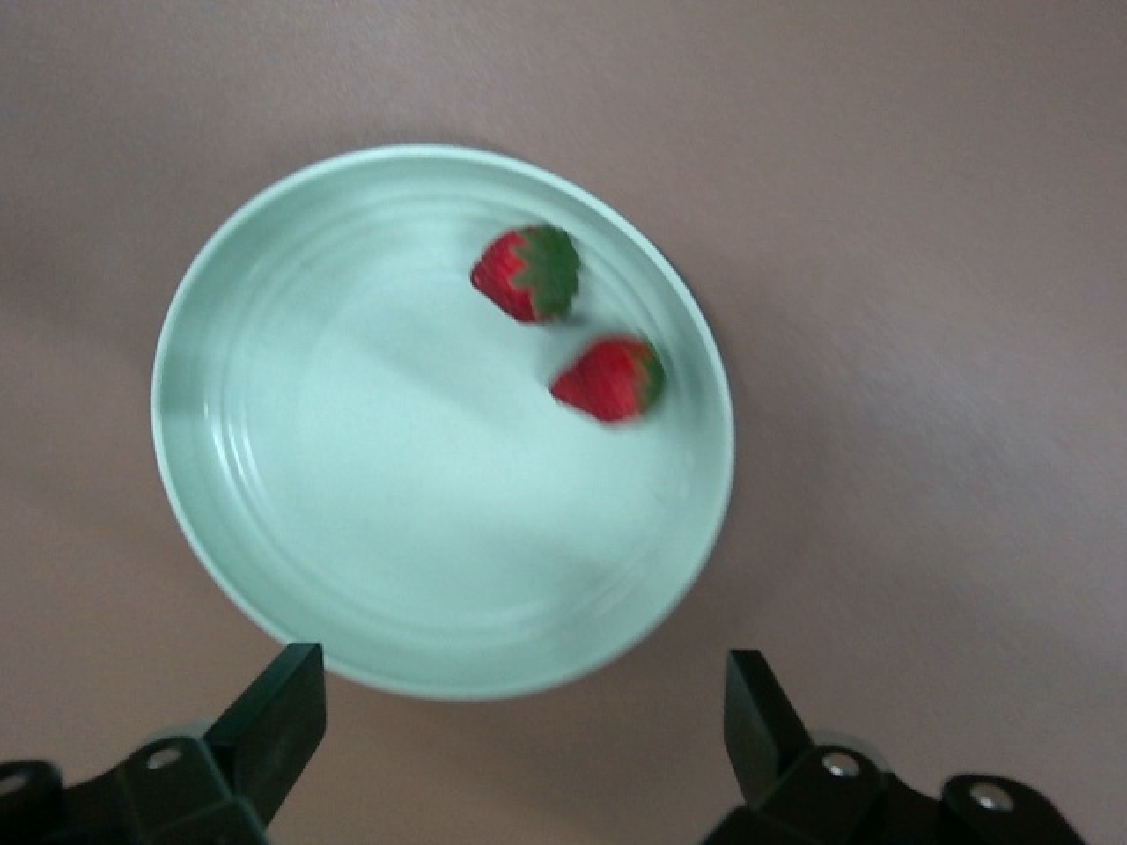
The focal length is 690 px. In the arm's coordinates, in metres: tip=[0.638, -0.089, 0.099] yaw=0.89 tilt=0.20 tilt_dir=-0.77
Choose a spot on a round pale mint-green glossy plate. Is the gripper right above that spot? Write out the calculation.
Round pale mint-green glossy plate: at (381, 479)
Going straight down, the gripper lands at: (545, 520)
Error right in the picture ≈ -0.061 m
Error up in the picture ≈ 0.017 m
Picture right, in the arm's axes = (cos(yaw), sin(yaw)) = (cos(0.89), sin(0.89)) = (0.629, 0.777)
Picture up, in the arm's axes = (-sin(yaw), cos(yaw)) = (-0.777, 0.629)
Move = error right · picture right + error up · picture up = -0.061 · (0.629, 0.777) + 0.017 · (-0.777, 0.629) = (-0.052, -0.037) m
New position = tip + move = (0.638, -0.089) + (-0.052, -0.037) = (0.586, -0.126) m
Length of the move = √((-0.052)² + (-0.037)²) = 0.064 m
Lined up (within 0.02 m)? 0.064 ≥ 0.02, so no
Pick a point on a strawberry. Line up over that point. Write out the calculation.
Strawberry: at (525, 271)
Going straight down, the gripper lands at: (545, 520)
Error right in the picture ≈ -0.002 m
Error up in the picture ≈ 0.093 m
Picture right, in the arm's axes = (cos(yaw), sin(yaw)) = (cos(0.89), sin(0.89)) = (0.629, 0.777)
Picture up, in the arm's axes = (-sin(yaw), cos(yaw)) = (-0.777, 0.629)
Move = error right · picture right + error up · picture up = -0.002 · (0.629, 0.777) + 0.093 · (-0.777, 0.629) = (-0.074, 0.057) m
New position = tip + move = (0.638, -0.089) + (-0.074, 0.057) = (0.564, -0.032) m
Length of the move = √((-0.074)² + 0.057²) = 0.093 m
Lined up before moving (within 0.02 m)? 0.093 ≥ 0.02, so no
